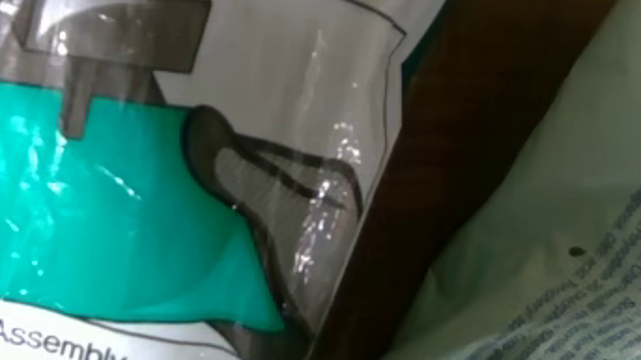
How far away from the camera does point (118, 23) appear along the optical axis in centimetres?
5.7

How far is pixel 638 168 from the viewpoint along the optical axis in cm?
7.1

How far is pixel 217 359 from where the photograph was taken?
72 mm

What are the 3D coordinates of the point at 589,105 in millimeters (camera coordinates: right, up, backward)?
(34, 9, -73)

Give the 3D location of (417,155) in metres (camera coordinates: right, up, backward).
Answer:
(0.014, 0.003, -0.087)

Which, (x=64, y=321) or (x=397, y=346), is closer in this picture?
(x=64, y=321)

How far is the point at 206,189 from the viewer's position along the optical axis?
6.5 cm

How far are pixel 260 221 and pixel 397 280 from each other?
0.111 feet

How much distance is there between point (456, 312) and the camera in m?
0.082

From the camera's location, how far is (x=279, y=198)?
0.069 m

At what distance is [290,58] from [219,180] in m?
0.015

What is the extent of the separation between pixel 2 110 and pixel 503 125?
2.58 inches

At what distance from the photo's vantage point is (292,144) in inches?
2.63

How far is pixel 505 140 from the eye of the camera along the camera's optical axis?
92 millimetres

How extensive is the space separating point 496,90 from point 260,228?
1.66 inches

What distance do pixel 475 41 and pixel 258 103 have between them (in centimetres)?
3.6

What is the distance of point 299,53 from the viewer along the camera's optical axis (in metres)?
0.064

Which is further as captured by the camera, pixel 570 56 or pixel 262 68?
pixel 570 56

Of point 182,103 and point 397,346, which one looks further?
point 397,346

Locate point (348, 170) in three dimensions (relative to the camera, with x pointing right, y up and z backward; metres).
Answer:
(0.004, 0.001, -0.073)

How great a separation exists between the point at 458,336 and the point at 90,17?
0.058 metres
